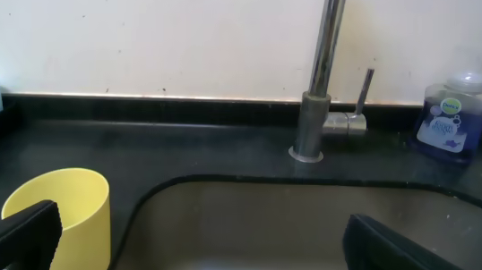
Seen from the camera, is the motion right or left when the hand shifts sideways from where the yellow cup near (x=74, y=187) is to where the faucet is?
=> right
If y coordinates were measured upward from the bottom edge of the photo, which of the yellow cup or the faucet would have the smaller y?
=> the yellow cup
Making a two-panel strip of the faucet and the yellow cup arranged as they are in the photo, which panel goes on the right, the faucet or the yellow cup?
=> the faucet
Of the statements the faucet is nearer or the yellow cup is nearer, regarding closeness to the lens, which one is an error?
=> the faucet is nearer
